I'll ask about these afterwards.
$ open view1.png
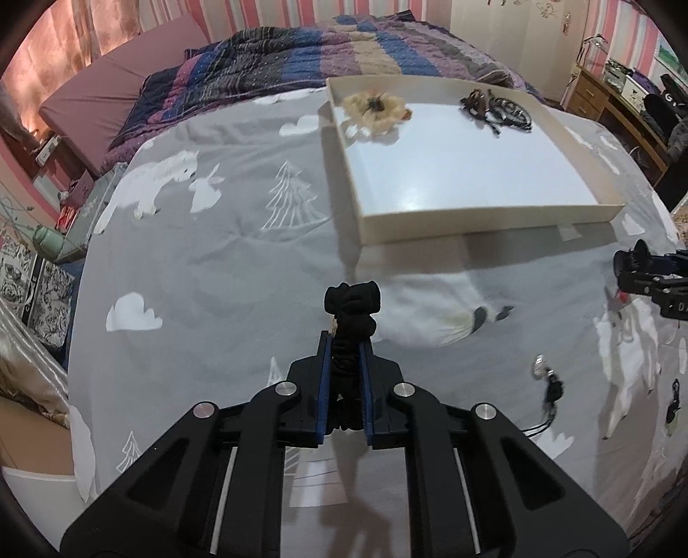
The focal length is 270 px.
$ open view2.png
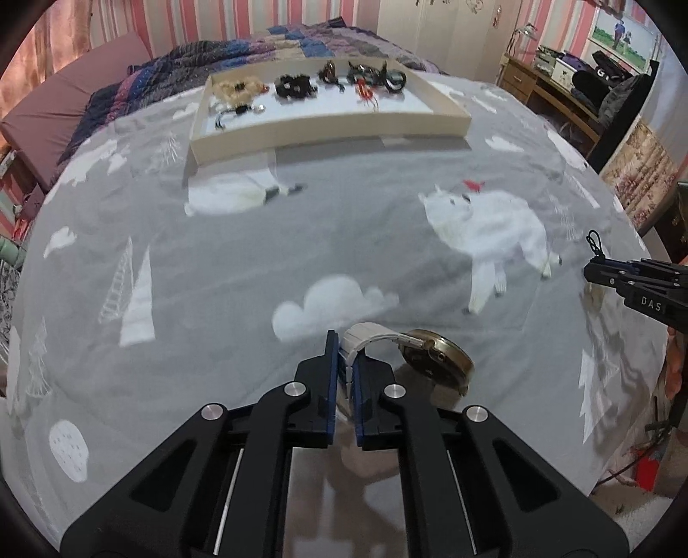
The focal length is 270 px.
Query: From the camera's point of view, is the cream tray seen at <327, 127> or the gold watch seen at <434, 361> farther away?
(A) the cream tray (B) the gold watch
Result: A
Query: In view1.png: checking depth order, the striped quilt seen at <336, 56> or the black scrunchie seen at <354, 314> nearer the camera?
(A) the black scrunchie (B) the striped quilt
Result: A
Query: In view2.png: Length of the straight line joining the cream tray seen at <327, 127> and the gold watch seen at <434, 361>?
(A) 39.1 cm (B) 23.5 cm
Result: B
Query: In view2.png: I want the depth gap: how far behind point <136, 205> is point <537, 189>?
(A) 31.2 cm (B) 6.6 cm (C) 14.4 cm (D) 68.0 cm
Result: B
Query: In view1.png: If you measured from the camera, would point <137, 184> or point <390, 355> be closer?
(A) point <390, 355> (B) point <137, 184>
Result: A
